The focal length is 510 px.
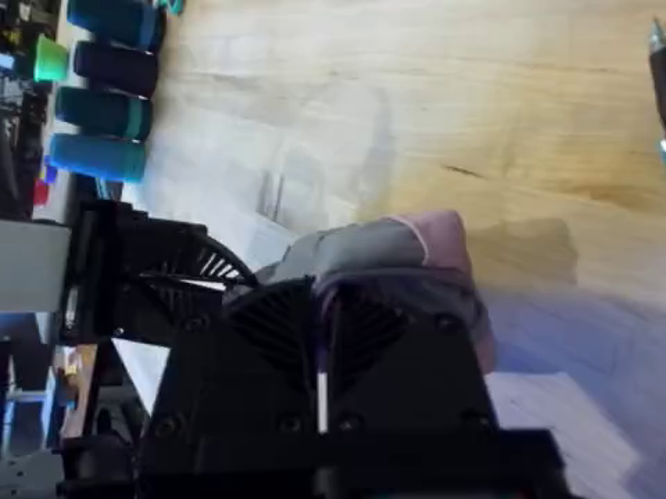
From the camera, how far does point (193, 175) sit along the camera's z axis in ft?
2.235

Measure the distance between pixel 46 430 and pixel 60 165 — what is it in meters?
1.438

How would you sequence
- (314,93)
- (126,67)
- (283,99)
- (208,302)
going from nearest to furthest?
(208,302)
(314,93)
(283,99)
(126,67)

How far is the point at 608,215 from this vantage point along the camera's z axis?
9.80 inches

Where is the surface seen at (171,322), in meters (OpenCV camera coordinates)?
(-0.111, 0.050, 0.346)

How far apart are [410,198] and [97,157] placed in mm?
665

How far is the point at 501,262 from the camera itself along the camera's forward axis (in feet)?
0.966

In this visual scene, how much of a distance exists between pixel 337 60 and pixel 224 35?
26.9 cm

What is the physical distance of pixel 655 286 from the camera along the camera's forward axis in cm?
23.1

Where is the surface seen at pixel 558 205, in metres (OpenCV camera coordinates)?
(0.118, -0.023, 0.269)

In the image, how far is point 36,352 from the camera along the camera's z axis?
1.846 m

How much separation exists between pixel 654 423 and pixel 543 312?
0.225ft

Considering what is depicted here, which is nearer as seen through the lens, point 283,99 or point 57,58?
point 283,99

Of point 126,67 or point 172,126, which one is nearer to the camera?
point 172,126

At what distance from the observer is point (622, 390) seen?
0.239m

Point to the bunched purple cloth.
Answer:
(401, 257)

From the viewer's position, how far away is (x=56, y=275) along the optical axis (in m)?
0.324

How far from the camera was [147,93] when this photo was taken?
2.825 ft
